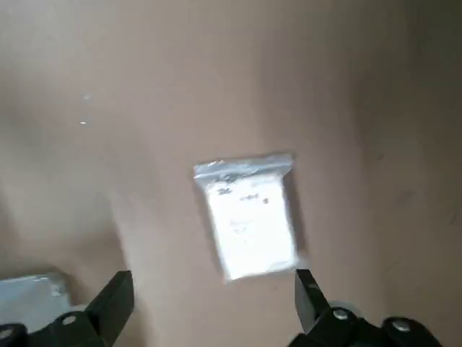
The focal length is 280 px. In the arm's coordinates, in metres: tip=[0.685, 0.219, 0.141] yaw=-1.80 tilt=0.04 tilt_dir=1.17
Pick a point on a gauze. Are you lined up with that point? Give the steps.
Gauze: at (252, 214)
Where the gripper would land: (228, 215)
Gap right in the image ≈ 0.024 m
Gap up in the image ≈ 0.002 m
Image right, in the arm's axes = (cos(yaw), sin(yaw)) = (cos(-1.80), sin(-1.80)) = (-0.227, -0.974)
Image up, in the arm's axes = (-sin(yaw), cos(yaw)) = (0.974, -0.227)
Move = gap right × image right + gap up × image up = 0.024 × (-0.227, -0.974) + 0.002 × (0.974, -0.227) = (-0.004, -0.024) m
Goal = tip + move = (0.685, 0.219) + (-0.004, -0.024) = (0.681, 0.195) m
Length of the move = √((-0.004)² + (-0.024)²) = 0.024 m
Lined up (within 0.02 m)? 0.024 ≥ 0.02, so no
